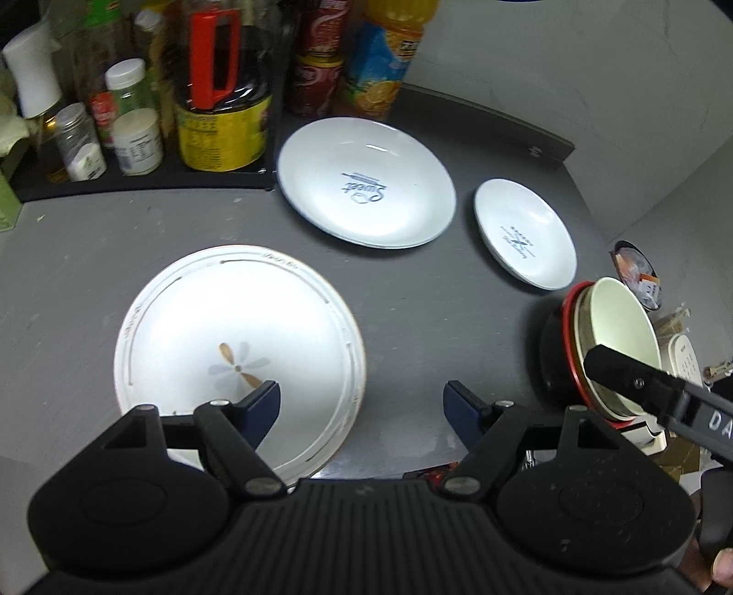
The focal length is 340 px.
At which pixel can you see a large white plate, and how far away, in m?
(367, 181), 0.385 m

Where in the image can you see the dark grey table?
(412,311)

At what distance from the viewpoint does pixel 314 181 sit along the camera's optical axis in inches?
14.02

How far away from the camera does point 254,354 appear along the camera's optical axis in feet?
0.881

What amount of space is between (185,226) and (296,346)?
16.9 centimetres

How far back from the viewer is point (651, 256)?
0.813m

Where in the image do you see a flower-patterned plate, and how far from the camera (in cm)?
[238,348], 26.7 cm

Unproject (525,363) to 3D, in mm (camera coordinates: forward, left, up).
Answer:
(349, -181, -65)

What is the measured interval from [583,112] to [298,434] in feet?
2.340

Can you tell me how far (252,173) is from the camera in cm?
32.0

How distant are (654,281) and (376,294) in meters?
0.892

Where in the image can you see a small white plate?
(525, 233)

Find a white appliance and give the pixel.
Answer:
(683, 362)

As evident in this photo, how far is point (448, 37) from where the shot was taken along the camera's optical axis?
1.207 ft

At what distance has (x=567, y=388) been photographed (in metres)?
0.284

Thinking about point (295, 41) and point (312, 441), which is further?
point (295, 41)

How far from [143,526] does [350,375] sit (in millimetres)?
225

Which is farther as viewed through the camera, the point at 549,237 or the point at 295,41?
the point at 549,237

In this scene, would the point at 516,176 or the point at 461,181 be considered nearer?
the point at 461,181

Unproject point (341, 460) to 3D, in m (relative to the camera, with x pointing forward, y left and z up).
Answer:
(0.260, 0.018, -0.128)

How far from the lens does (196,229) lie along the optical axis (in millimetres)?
306

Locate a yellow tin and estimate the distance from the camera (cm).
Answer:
(220, 123), 25.7 cm

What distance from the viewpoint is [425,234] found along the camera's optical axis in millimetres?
346
